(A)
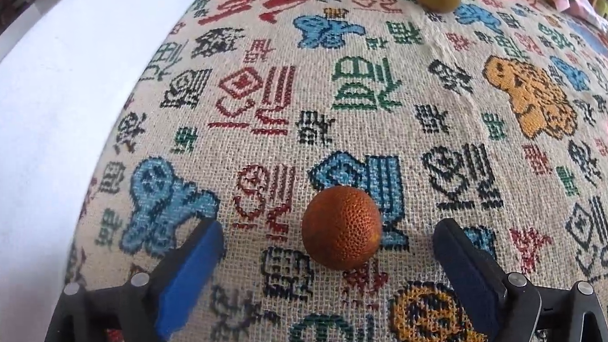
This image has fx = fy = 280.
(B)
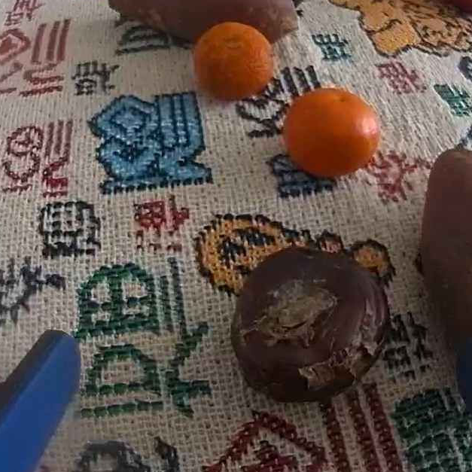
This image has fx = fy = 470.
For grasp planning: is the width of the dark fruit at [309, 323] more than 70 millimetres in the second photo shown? No
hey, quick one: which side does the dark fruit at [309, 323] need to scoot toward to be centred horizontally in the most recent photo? Left
